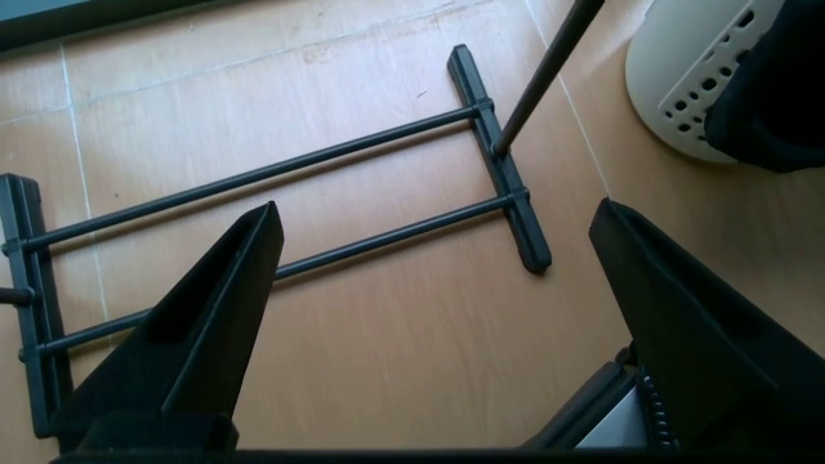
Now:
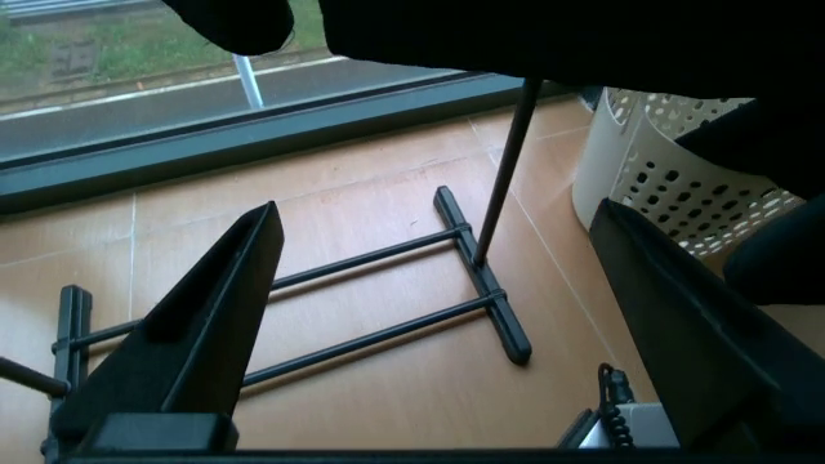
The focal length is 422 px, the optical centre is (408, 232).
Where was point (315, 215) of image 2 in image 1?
[296, 82]
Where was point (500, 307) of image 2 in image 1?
[521, 209]
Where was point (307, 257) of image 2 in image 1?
[290, 138]
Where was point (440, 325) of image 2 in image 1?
[448, 225]
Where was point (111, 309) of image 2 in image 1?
[65, 201]
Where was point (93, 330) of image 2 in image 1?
[49, 228]
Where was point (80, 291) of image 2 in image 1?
[20, 181]
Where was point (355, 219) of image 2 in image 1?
[347, 88]
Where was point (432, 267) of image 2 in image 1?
[442, 153]
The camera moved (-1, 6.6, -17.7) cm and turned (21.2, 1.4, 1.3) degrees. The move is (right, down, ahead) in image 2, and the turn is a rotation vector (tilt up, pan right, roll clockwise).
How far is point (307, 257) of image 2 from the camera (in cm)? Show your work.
In image 1: (290, 138)
Lens distortion: small
With the camera's turn undone = (290, 138) rotated by (-21.2, -1.4, -1.3) degrees = (280, 299)
Shift in y = 299 - 257 = 42 px
Pixels from centre = 299 - 232 = 67 px
Depth = (focal length × move down - pixels from centre × move ahead) / shift = (422 × 6.6 - 67 × (-17.7)) / 42 = (2785.2 - (-1185.9)) / 42 = 3971.1 / 42 = 94.5 cm
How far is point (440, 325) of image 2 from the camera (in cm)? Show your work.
In image 1: (448, 225)
Lens distortion: small
With the camera's turn undone = (448, 225) rotated by (-21.2, -1.4, -1.3) degrees = (441, 387)
Shift in y = 387 - 325 = 62 px
Pixels from centre = 387 - 232 = 155 px
Depth = (focal length × move down - pixels from centre × move ahead) / shift = (422 × 6.6 - 155 × (-17.7)) / 62 = (2785.2 - (-2743.5)) / 62 = 5528.7 / 62 = 89.2 cm
